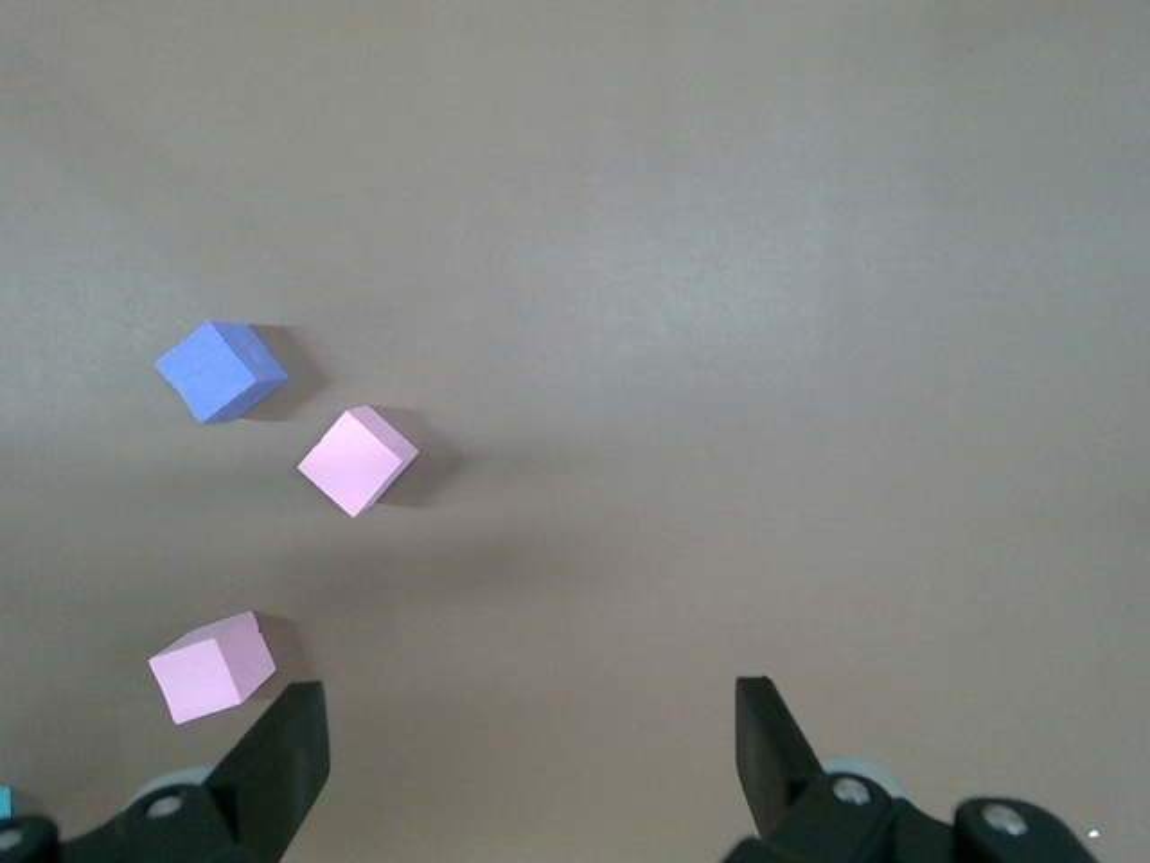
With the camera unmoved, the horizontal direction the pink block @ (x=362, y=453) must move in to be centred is right.
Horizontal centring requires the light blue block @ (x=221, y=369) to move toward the right.
